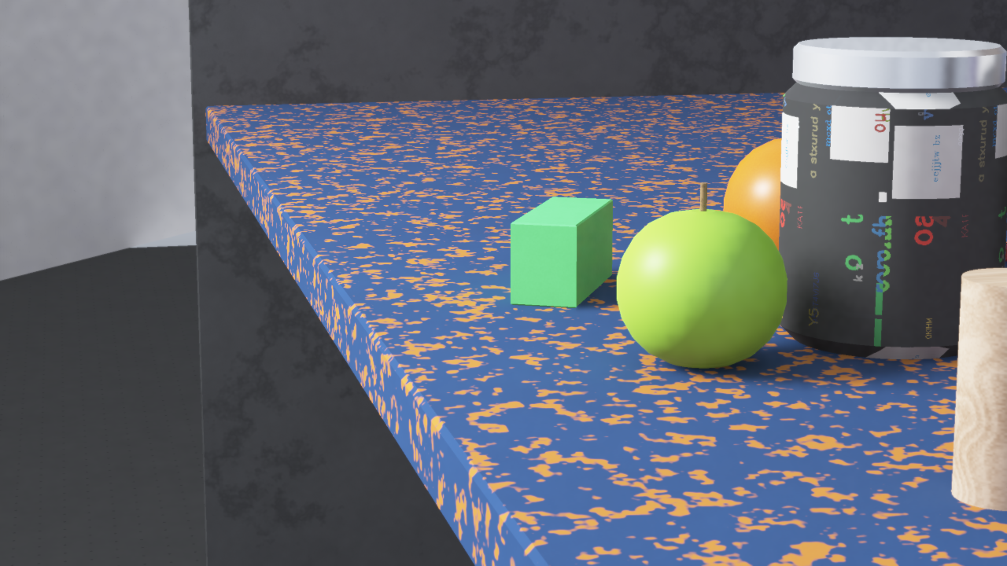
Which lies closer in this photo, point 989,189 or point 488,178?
point 989,189

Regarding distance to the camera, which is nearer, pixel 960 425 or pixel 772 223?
pixel 960 425

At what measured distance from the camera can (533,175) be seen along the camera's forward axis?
3.876ft

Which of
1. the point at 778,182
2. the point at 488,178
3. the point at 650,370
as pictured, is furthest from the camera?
the point at 488,178

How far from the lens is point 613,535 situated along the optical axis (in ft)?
1.679

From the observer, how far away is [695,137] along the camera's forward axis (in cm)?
137.4

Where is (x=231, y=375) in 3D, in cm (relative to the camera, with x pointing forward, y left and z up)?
(162.9, 23.1, -7.8)

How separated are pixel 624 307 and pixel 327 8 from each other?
3.121 feet

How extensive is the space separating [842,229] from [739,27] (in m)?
0.995

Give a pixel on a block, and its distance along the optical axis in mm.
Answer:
(561, 251), 793 mm

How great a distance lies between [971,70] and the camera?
2.264 ft

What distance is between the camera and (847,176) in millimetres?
696

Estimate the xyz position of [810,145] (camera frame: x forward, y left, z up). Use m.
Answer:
(0.706, -0.113, 0.050)

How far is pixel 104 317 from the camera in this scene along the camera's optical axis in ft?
14.104

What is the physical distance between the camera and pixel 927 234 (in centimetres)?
69.3

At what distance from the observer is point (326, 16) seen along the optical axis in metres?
1.589

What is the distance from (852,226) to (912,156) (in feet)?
0.110

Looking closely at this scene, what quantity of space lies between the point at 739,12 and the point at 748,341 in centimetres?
103.2
